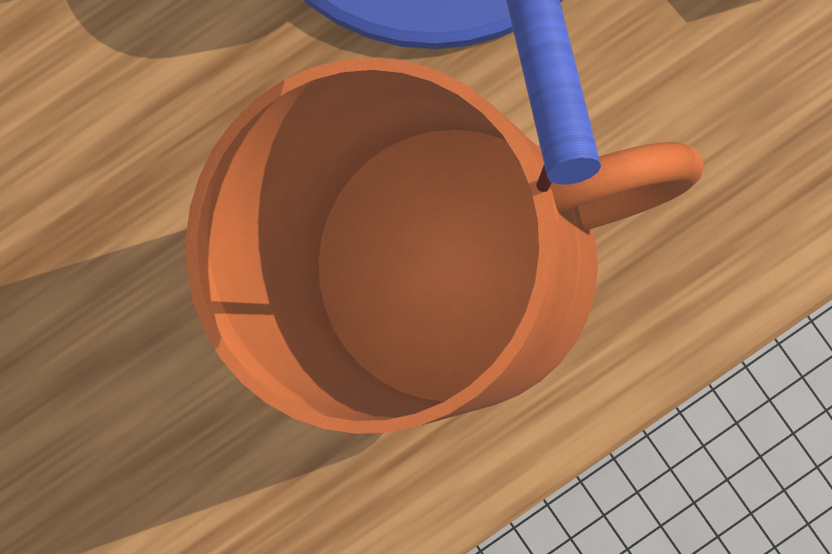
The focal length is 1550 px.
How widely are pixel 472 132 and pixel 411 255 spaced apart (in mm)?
42

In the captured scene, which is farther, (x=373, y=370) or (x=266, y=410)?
(x=266, y=410)

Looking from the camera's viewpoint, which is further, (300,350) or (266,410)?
(266,410)

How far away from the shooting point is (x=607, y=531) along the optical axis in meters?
1.447

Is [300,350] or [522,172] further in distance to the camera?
[522,172]

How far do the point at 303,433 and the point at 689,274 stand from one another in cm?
14.2

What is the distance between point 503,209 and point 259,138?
0.106 meters

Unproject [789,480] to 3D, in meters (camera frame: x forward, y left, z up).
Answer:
(1.449, -0.349, -0.191)

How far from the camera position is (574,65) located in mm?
298

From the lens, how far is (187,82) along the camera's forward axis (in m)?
0.539

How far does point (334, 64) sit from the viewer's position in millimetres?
370

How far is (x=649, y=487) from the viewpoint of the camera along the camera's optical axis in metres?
1.450

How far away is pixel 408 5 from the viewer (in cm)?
52.6

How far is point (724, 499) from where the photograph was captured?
1448 mm

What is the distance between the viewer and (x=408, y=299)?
476mm

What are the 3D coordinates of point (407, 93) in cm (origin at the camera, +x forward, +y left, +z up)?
(40.2, 0.2, 4.8)

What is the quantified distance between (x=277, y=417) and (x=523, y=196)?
0.401 feet

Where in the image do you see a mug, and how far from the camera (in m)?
(399,246), 0.477 m
